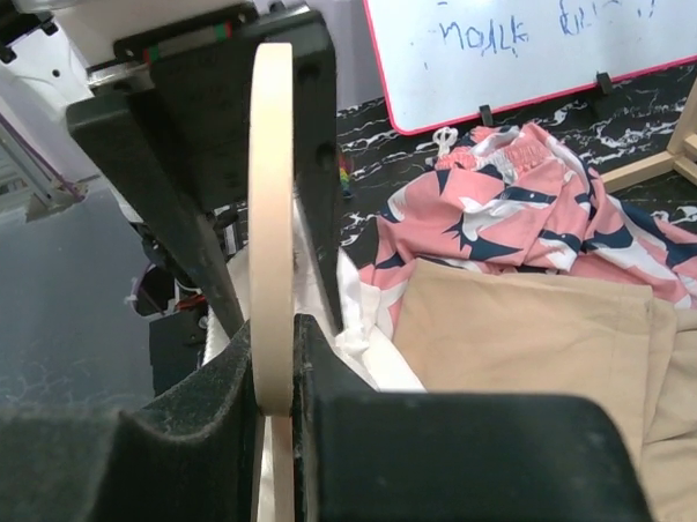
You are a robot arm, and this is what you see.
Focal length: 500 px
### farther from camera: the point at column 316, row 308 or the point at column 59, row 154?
point at column 59, row 154

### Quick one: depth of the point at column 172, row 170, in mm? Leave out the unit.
182

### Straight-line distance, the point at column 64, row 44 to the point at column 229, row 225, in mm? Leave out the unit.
296

